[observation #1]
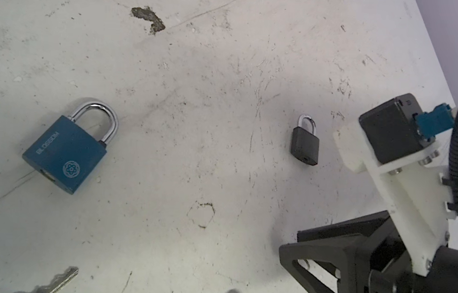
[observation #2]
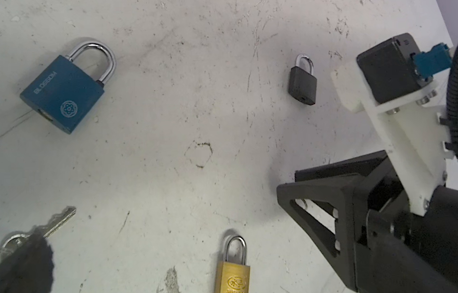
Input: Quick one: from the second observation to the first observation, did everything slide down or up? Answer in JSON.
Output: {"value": "down"}
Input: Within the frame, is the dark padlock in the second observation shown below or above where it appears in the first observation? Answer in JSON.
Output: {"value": "above"}
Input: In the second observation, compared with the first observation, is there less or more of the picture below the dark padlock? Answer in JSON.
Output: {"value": "more"}
